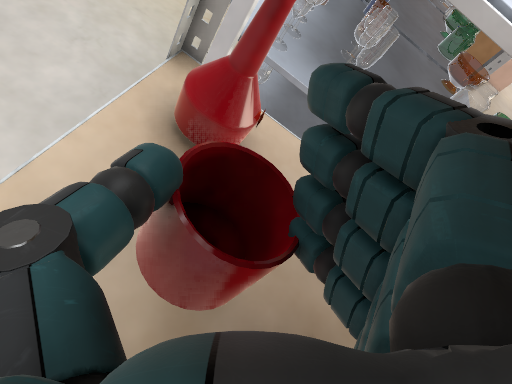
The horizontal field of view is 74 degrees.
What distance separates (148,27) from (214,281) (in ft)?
7.332

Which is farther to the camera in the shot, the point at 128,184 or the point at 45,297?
the point at 128,184

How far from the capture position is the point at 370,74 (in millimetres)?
132

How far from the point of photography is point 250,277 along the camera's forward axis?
0.569 ft

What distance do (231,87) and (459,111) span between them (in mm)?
255

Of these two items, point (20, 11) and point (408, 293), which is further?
point (20, 11)

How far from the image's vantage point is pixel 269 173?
0.699 ft

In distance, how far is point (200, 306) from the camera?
0.203 m

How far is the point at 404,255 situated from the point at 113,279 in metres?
0.260

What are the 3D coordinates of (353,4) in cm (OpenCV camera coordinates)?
(39.3, -75.6, 137.0)

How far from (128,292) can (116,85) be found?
1.663 m

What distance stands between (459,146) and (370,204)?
0.156 ft

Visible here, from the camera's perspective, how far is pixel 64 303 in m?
0.088

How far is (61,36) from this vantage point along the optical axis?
5.550ft

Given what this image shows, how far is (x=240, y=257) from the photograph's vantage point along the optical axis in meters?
0.241

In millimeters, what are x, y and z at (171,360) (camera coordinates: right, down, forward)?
(-8, 17, 34)

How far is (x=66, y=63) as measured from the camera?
1623 millimetres

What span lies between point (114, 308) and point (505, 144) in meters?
0.271

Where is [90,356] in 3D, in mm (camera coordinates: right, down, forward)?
(-38, 38, 79)

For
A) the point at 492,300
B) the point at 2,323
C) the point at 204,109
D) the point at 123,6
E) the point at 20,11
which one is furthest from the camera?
the point at 123,6

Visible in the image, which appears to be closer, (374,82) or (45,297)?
(45,297)

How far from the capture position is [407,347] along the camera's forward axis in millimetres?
51

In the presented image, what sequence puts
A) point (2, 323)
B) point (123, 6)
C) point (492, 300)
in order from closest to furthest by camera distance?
1. point (492, 300)
2. point (2, 323)
3. point (123, 6)
